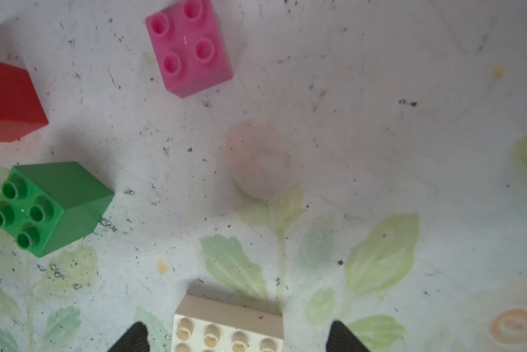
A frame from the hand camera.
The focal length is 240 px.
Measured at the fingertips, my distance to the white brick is 0.05 meters.
